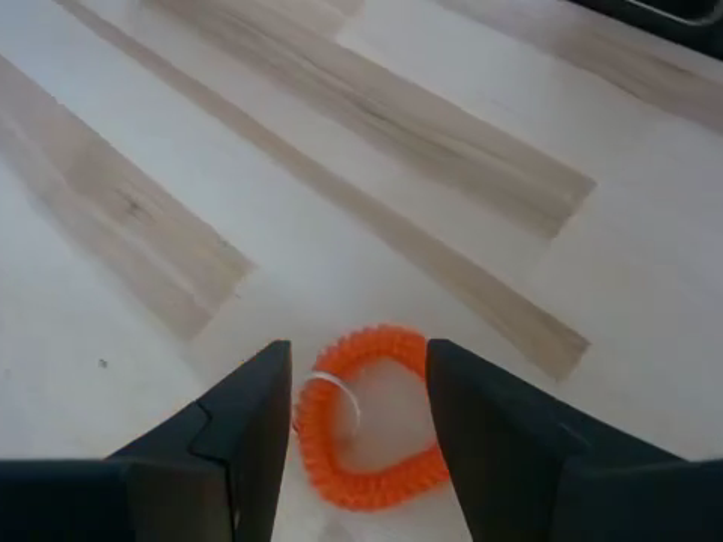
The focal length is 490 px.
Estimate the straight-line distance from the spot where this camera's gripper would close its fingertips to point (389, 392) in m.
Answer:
0.046

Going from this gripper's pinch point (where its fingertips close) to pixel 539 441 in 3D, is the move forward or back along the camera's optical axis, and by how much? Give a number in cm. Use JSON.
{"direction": "back", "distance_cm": 4.5}

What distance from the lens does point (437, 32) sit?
0.615 ft

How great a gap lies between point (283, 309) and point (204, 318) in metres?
0.030

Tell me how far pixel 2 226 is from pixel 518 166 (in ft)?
0.704

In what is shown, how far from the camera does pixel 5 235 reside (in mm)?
200

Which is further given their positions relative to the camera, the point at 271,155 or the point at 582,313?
the point at 271,155

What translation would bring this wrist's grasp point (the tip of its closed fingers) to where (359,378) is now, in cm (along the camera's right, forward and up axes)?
(-0.1, 4.5, -1.4)

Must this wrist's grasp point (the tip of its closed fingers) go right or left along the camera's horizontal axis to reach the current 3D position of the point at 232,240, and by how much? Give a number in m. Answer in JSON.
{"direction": "left", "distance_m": 0.049}

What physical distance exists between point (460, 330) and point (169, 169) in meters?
0.130

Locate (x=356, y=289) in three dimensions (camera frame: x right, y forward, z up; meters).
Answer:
(-0.002, 0.164, -0.006)

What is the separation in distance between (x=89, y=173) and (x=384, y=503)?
17.6 cm

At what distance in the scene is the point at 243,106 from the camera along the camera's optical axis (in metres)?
0.195

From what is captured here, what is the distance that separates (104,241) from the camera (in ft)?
0.621

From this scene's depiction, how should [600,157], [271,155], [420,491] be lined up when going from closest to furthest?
[420,491]
[600,157]
[271,155]

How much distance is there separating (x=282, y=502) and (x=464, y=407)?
9.0 cm

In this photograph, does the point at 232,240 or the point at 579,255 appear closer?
the point at 579,255

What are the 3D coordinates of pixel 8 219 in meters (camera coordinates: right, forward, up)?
(-0.157, 0.203, 0.023)

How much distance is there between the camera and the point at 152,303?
0.177 metres

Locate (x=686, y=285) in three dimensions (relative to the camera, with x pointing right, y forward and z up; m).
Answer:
(0.092, 0.147, -0.004)

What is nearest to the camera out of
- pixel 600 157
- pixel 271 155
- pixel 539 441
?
pixel 539 441

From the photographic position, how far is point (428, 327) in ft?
0.513

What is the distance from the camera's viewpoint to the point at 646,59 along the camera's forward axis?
0.168 metres

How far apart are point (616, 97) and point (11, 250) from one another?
9.51 inches

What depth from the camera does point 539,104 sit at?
171 mm

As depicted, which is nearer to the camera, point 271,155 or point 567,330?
point 567,330

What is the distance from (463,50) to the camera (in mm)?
183
